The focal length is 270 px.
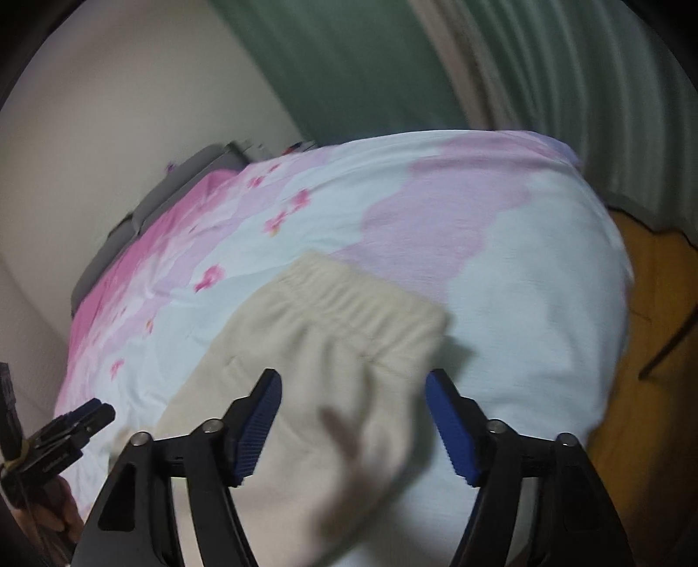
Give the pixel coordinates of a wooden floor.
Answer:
[645, 349]

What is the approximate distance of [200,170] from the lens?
1.580 m

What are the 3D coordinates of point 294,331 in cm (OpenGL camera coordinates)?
(-4.1, -2.3, -18.4)

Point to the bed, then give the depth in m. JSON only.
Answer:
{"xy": [545, 305], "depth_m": 0.160}

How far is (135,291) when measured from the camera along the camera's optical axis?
0.592 metres

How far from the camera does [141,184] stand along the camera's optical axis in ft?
5.045

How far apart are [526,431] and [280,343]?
17.4 centimetres

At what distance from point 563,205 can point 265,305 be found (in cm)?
29.7

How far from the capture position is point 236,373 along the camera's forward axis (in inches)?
7.74

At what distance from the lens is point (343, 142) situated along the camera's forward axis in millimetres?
1731

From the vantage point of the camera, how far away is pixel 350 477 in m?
0.124

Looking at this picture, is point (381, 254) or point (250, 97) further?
point (250, 97)

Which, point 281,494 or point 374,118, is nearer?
point 281,494

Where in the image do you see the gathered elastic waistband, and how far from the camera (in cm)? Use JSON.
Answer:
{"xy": [362, 301], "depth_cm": 17.9}

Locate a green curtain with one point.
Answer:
(349, 65)

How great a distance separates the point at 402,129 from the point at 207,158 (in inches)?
55.93

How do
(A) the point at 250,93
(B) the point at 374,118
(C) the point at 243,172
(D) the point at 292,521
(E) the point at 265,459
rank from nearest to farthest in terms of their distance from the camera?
(D) the point at 292,521 < (E) the point at 265,459 < (C) the point at 243,172 < (B) the point at 374,118 < (A) the point at 250,93

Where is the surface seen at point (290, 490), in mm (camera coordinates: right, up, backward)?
(-38, -117, -131)

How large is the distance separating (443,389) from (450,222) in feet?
0.590

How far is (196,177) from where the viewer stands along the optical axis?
1.548 metres

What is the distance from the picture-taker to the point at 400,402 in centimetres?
13.9
